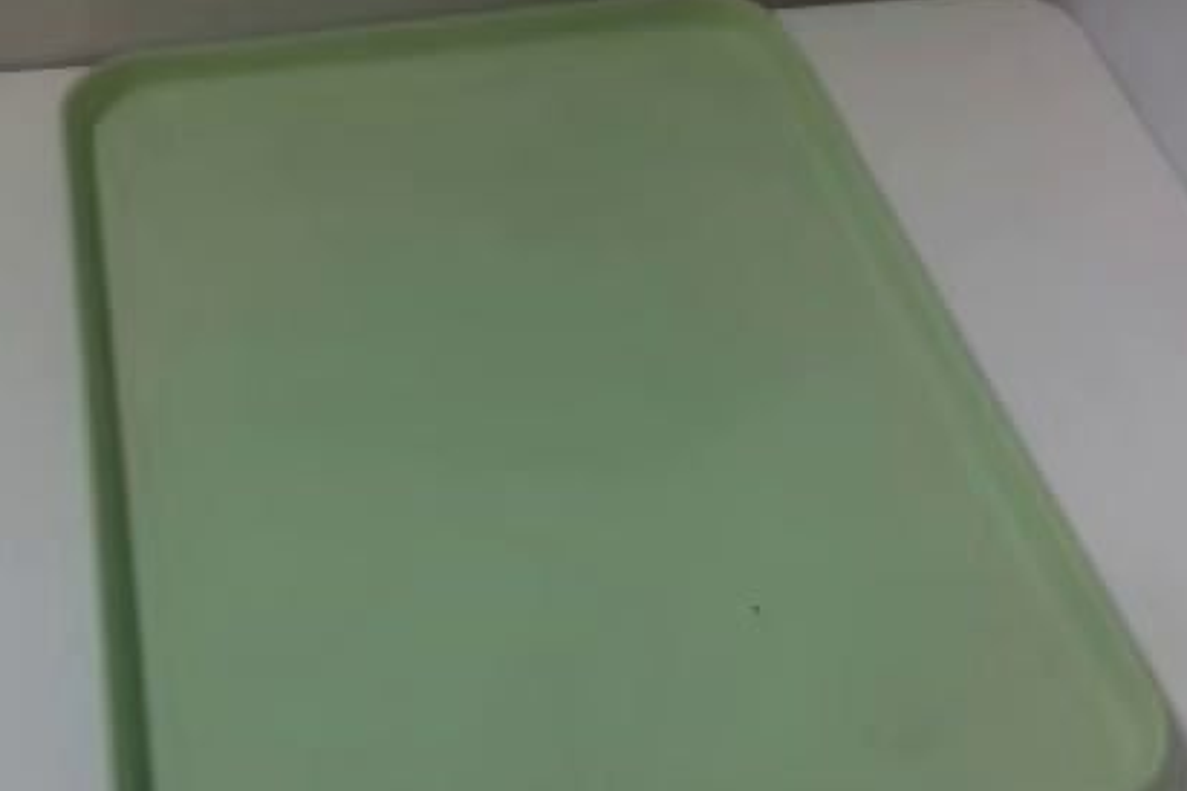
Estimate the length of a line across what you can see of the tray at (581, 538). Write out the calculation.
Physical size ≈ 25.5 cm
Edge pixels: (99, 524), (986, 384)
Size in the image = √((986 - 99)² + (524 - 384)²) = 898 px
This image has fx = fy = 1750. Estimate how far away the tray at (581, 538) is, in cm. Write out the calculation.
Depth = focal length · physical size / size in the image = 1750 · 25.5 / 898 = 49.7 cm
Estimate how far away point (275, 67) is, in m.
0.610
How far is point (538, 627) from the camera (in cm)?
46.3
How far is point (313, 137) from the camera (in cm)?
59.0
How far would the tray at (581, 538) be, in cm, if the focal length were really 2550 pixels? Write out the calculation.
Depth = focal length · physical size / size in the image = 2550 · 25.5 / 898 = 72.4 cm
